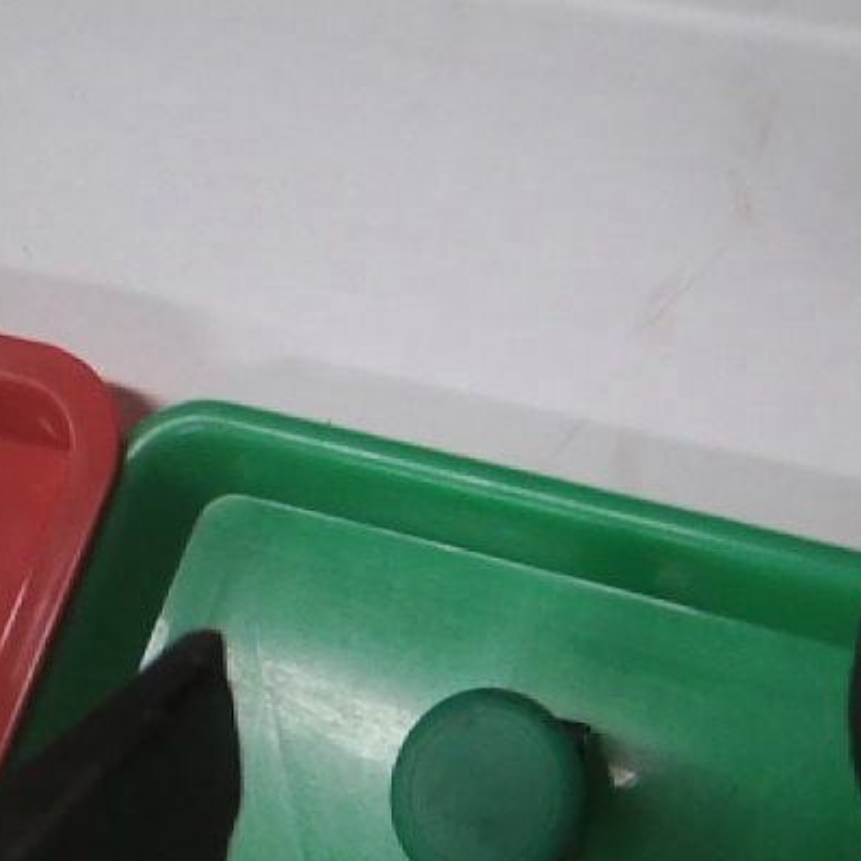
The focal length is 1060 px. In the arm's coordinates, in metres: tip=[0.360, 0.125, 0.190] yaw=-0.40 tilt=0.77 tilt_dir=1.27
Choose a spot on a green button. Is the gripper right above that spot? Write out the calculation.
Green button: pixel (487, 784)
Going straight down, the gripper lands at: (630, 799)
Offset right in the picture ≈ -0.025 m
Offset up in the picture ≈ -0.001 m
Picture right, in the arm's axes = (cos(yaw), sin(yaw)) = (cos(-0.40), sin(-0.40)) = (0.921, -0.389)
Picture up, in the arm's axes = (-sin(yaw), cos(yaw)) = (0.389, 0.921)
Move = offset right · picture right + offset up · picture up = -0.025 · (0.921, -0.389) + (-0.001) · (0.389, 0.921) = (-0.023, 0.009) m
Target = tip + move = (0.360, 0.125) + (-0.023, 0.009) = (0.337, 0.134) m
Length of the move = √((-0.023)² + 0.009²) = 0.025 m
Lined up (within 0.02 m)? 0.025 ≥ 0.02, so no
